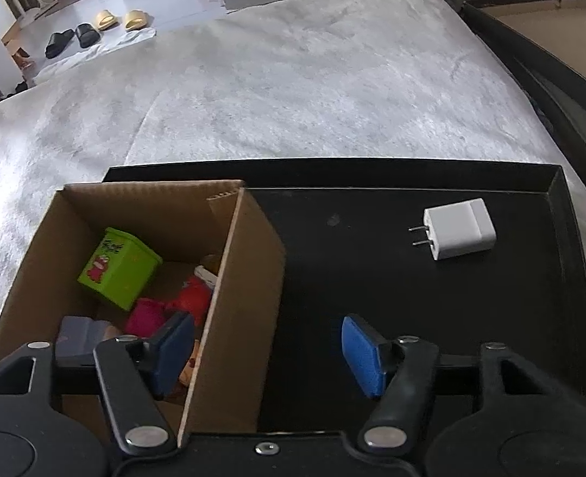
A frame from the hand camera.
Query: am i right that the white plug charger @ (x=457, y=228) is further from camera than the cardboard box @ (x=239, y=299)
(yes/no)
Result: yes
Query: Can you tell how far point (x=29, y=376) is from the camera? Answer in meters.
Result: 0.075 m
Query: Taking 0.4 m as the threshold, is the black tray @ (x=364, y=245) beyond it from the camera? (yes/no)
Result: no
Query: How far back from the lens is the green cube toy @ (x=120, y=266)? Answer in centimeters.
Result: 26.7 cm
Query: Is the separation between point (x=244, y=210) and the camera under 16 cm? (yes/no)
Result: no
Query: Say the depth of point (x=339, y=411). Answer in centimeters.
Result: 24.2 cm
